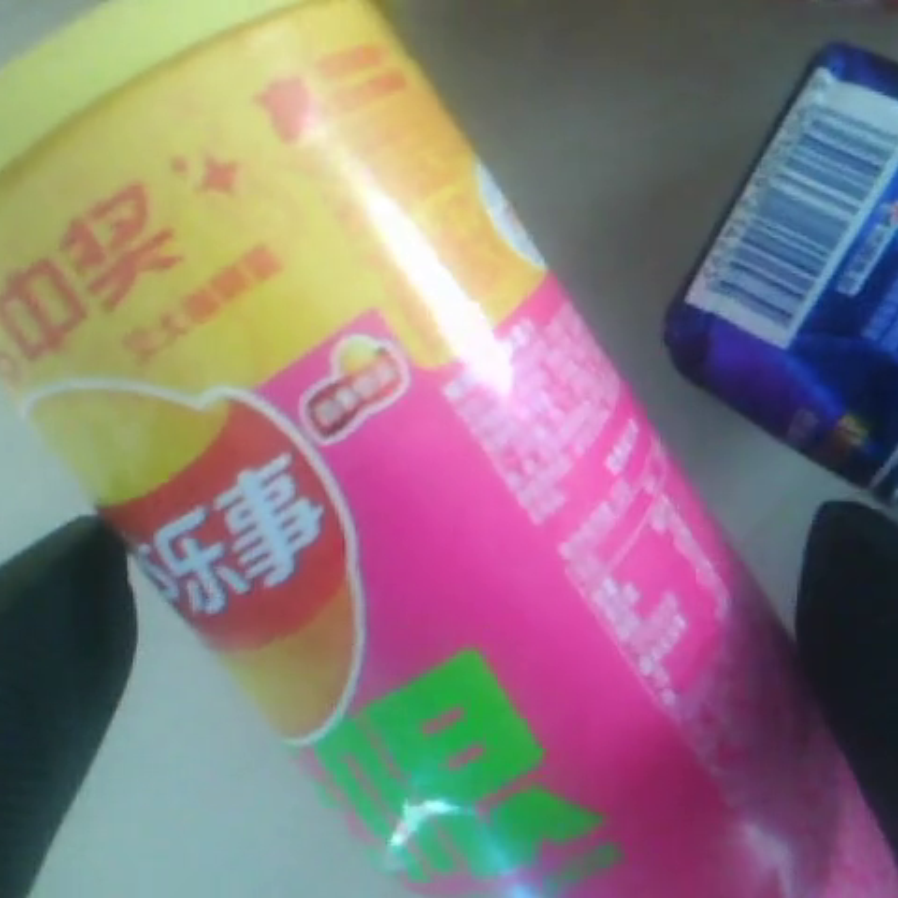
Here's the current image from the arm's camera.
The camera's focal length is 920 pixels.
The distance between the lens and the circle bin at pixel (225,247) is 0.08 m.
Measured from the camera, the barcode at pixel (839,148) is 0.11 m away.
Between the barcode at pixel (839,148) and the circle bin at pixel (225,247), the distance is 0.07 m.
